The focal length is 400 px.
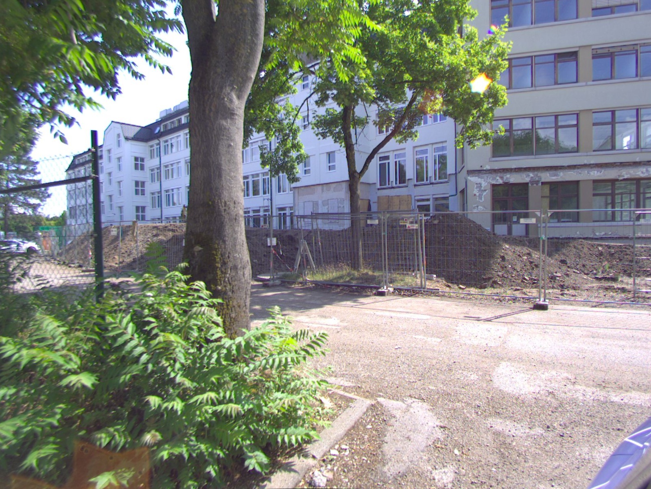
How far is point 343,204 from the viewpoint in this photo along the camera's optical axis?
36.1 meters

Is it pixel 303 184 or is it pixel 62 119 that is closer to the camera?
pixel 62 119

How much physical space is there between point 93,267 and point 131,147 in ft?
232

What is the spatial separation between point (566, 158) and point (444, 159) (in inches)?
628

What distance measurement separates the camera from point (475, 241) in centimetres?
1319

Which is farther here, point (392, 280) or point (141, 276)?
point (392, 280)

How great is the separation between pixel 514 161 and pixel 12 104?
91.9ft

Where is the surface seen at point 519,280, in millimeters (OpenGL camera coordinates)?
(5491, -968, -11657)

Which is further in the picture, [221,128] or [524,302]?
[524,302]

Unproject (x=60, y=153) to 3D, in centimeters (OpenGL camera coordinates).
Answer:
(-207, 68, -308)

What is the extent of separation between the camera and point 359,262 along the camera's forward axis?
46.0ft

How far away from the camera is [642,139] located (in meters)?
24.9

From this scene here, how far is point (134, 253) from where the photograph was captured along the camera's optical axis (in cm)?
287

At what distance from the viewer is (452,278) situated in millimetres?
12017

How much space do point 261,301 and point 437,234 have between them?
287 inches

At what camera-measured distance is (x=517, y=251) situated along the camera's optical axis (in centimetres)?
1320

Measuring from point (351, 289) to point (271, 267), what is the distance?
4546 millimetres

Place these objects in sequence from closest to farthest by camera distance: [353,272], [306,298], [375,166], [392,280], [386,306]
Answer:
[386,306]
[306,298]
[392,280]
[353,272]
[375,166]

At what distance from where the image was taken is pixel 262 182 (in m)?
48.6

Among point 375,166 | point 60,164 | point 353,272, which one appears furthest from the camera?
point 375,166

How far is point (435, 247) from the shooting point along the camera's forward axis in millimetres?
13389

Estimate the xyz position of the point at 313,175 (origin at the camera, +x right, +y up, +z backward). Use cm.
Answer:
(-111, 620, -3797)

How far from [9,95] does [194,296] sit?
24.2 ft
